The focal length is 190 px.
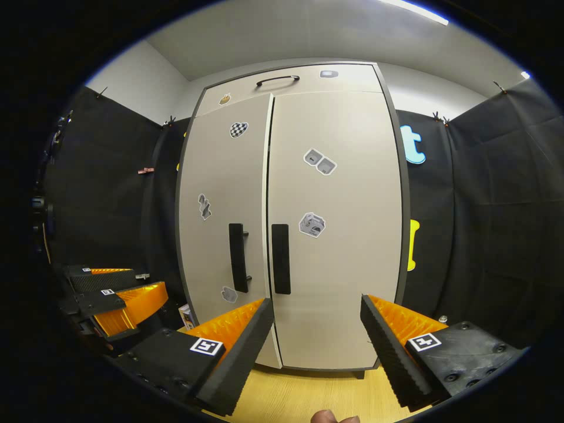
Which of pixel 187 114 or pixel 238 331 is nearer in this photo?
pixel 238 331

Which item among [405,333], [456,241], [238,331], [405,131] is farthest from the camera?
[405,131]

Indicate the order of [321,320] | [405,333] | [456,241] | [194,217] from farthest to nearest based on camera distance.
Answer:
[456,241], [194,217], [321,320], [405,333]

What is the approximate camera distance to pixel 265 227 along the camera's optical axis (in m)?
0.362

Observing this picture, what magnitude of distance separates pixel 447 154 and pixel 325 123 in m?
1.039

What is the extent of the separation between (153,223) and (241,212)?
0.959m

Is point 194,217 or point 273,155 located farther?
point 194,217

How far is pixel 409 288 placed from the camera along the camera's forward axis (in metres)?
0.786

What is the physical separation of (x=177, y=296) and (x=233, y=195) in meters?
1.047

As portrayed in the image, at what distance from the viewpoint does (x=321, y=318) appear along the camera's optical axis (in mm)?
325

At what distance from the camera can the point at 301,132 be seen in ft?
1.160

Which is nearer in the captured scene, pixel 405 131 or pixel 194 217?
pixel 194 217

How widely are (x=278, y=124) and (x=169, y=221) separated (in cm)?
96.8

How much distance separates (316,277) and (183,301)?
1.079 m

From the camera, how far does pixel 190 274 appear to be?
0.425 m

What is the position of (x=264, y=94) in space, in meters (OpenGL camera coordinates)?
(-0.060, 0.338, -0.396)

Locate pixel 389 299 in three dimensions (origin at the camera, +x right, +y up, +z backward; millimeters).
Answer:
(204, -200, -288)

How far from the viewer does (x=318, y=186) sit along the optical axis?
33.7 cm

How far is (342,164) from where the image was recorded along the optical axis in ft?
1.078

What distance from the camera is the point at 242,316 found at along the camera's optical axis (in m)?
0.111

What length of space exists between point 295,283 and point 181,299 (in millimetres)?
1047

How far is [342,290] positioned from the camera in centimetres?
31.5

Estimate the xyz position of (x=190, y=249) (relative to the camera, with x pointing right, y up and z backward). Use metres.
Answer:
(-0.230, -0.103, -0.422)
